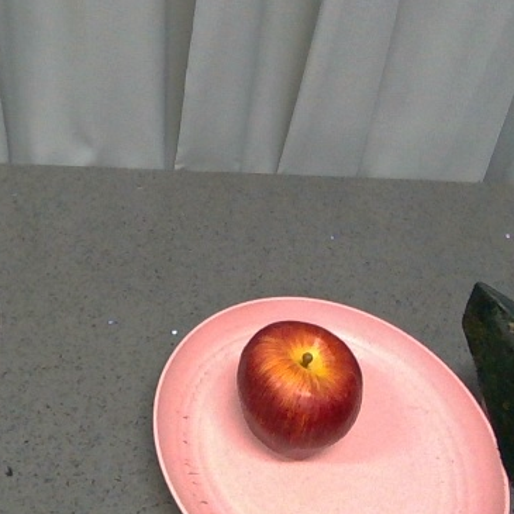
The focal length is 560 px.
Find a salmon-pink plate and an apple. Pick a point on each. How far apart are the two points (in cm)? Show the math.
Salmon-pink plate: pixel (418, 464), depth ≈ 37.0 cm
Apple: pixel (299, 379), depth ≈ 34.2 cm
Difference across the image ≈ 10.9 cm
Depth difference = 37.0 - 34.2 = 2.8 cm
Distance = √(difference across the image² + depth difference²) = √(10.9² + 2.8²) = 11.3 cm
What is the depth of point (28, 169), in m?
0.668
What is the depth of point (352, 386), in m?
0.348
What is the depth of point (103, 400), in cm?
40.8
